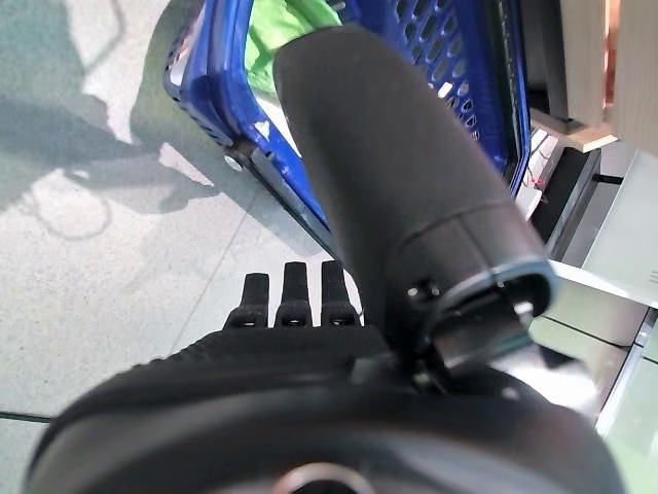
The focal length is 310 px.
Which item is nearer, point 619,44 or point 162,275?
point 619,44

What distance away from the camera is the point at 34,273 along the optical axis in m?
0.379

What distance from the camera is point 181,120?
0.423 metres

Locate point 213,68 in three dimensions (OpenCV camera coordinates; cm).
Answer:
(-5.4, -8.1, 14.9)

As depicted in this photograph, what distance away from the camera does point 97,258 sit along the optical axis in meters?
0.415

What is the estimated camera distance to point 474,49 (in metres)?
0.346

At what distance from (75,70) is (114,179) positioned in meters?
0.124

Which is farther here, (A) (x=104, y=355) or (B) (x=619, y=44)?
(A) (x=104, y=355)

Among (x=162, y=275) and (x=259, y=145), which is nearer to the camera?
(x=259, y=145)

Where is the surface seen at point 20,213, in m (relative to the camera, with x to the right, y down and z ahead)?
(-0.352, -0.028, 0.353)

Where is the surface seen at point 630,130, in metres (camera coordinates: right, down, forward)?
(0.342, -0.122, 0.351)

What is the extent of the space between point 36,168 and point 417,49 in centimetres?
46.2

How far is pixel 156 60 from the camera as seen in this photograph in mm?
386

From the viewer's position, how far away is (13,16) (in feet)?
0.987

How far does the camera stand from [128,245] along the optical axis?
1.421ft

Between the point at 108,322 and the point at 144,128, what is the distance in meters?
0.280

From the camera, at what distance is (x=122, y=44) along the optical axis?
0.362 metres

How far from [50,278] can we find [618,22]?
668 mm

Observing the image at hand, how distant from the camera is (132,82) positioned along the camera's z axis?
37.9 cm

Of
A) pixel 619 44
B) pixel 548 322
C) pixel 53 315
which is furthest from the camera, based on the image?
pixel 548 322

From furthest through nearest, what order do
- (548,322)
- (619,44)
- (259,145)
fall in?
1. (548,322)
2. (619,44)
3. (259,145)

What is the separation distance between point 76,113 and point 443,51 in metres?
0.429

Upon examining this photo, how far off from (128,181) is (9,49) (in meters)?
0.166
